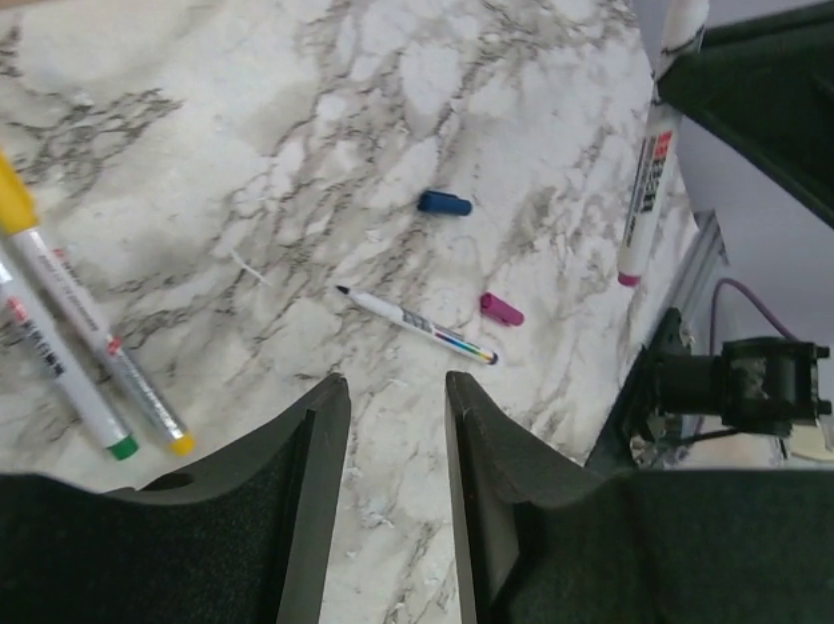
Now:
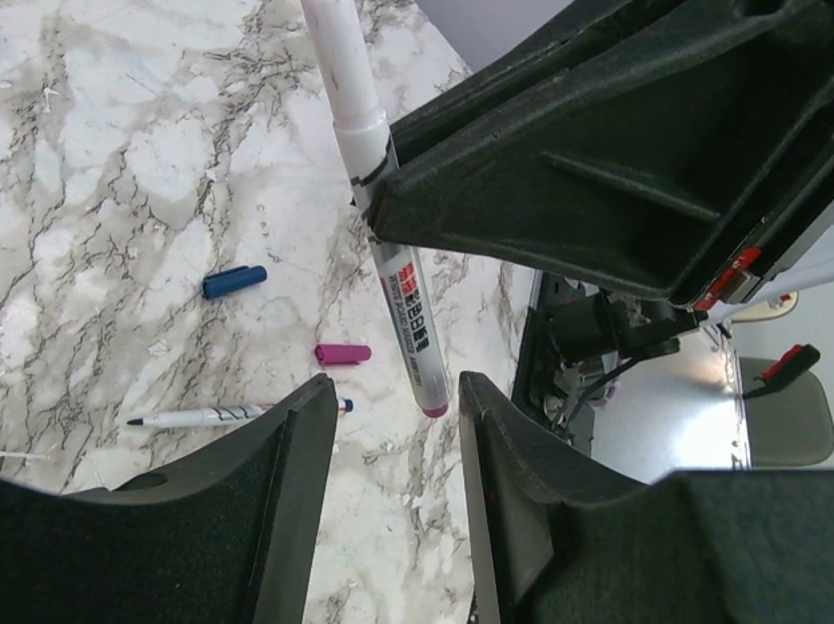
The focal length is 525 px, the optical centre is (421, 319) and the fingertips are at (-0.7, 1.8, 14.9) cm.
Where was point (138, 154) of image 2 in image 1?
[408, 60]
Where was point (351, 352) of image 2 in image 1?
[508, 312]
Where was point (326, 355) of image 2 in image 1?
[491, 304]
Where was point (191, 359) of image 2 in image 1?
[393, 256]
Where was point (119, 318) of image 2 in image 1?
[355, 193]
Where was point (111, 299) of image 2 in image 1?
[354, 174]
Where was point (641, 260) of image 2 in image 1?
out of view
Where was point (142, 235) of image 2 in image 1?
[391, 131]
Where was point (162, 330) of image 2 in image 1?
[380, 220]
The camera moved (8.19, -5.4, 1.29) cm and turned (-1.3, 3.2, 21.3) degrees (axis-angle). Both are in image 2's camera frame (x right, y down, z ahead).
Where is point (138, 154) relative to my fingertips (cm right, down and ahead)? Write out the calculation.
Match in image 1: (408, 60)
Lens distortion: small
Without the rotation = (408, 60) rotated by (1.3, -3.2, -21.3) degrees = (282, 72)
Parallax in x = 282 - 138 = 144 px
Pixels from centre = 282 - 421 = -139 px
Depth = (focal length · move right - pixels from centre · move ahead) / parallax = (525 · 8.19 - (-139) · 1.29) / 144 = (4299.75 - (-179.31)) / 144 = 4479.06 / 144 = 31.1 cm
Right of the camera ≈ -17.0 cm
Down from the camera ≈ -9.9 cm
From the fingertips = (right, down, depth) - fingertips = (-17.0, -9.9, 31.1) - (-0.7, 1.8, 14.9) = (-16.3, -11.7, 16.2) cm
Between the fingers? no
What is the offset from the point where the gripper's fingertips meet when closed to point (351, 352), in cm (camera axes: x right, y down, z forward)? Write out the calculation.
Match in image 1: (508, 312)
Lens distortion: small
Without the rotation = (508, 312) rotated by (1.3, -3.2, -21.3) degrees = (468, 275)
Parallax in x = 468 - 351 = 117 px
Pixels from centre = 468 - 421 = 47 px
Depth = (focal length · move right - pixels from centre · move ahead) / parallax = (525 · 8.19 - 47 · 1.29) / 117 = (4299.75 - 60.63) / 117 = 4239.12 / 117 = 36.2 cm
Right of the camera = (x - centre x) · depth / focal length = (351 - 421) · 36.2 / 525 = -4.8 cm
Down from the camera = (y - centre y) · depth / focal length = (352 - 319) · 36.2 / 525 = 2.3 cm
From the fingertips = (right, down, depth) - fingertips = (-4.8, 2.3, 36.2) - (-0.7, 1.8, 14.9) = (-4.1, 0.5, 21.3) cm
Between the fingers? no
